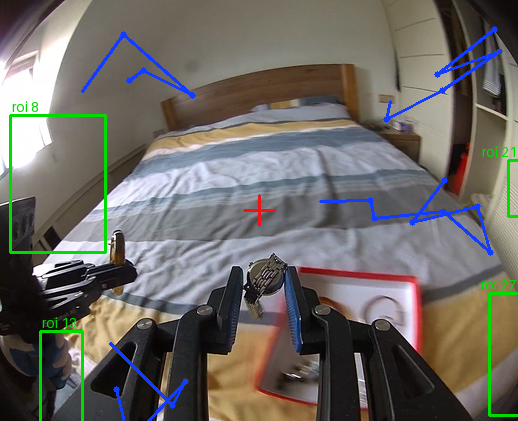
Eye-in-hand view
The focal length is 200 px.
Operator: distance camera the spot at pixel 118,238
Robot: 163 millimeters
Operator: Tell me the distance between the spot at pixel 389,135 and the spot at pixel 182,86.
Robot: 1921 millimeters
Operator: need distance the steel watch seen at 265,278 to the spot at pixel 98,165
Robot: 2034 millimeters
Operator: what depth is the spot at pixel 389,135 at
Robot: 1251 millimeters
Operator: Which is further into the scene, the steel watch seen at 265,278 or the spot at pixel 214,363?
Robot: The spot at pixel 214,363
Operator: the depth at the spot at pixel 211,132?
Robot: 1376 millimeters
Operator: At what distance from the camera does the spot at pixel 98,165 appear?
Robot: 1330 millimeters
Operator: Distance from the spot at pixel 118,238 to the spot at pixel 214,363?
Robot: 222 millimeters
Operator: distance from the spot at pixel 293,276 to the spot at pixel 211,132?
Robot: 1508 millimeters
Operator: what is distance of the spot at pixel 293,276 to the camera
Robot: 107 millimeters
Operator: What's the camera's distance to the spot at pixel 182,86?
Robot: 1513 millimeters
